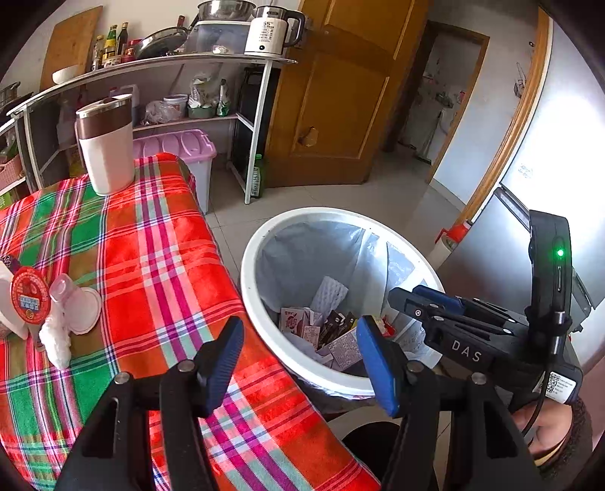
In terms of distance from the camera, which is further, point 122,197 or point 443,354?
point 122,197

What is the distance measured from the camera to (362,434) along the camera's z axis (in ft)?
0.815

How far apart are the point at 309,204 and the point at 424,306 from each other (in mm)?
1146

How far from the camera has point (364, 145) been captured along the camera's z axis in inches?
52.03

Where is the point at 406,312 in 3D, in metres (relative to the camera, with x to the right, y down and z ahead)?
(0.085, 0.041, 0.167)

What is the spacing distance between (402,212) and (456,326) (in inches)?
61.19

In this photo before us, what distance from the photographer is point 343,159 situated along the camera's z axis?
52.58 inches

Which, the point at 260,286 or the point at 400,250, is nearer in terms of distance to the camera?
the point at 260,286

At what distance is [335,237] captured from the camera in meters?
0.325

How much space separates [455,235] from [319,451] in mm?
1132

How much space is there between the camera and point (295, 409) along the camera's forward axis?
14.1 cm

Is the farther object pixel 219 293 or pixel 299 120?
pixel 299 120

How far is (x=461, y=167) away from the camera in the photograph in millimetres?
1771

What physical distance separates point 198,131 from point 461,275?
124.2 centimetres

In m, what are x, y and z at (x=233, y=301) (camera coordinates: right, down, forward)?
(-0.055, 0.035, 0.188)

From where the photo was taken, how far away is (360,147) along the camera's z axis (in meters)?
1.327

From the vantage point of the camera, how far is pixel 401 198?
5.410ft
